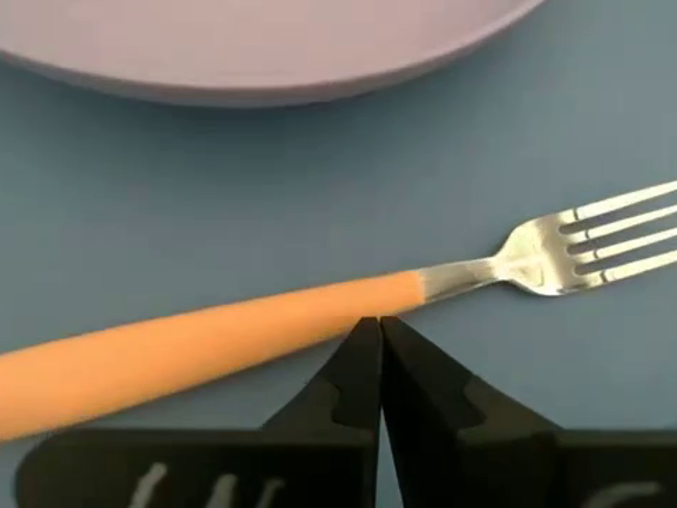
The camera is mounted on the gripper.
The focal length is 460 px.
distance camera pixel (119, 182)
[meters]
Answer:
0.123
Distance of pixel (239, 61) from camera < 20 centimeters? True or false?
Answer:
True
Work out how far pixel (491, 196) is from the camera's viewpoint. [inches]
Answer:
5.5
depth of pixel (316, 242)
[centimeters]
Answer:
12.7
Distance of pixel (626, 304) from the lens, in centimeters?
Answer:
13.7
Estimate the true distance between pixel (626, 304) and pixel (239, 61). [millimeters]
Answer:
134
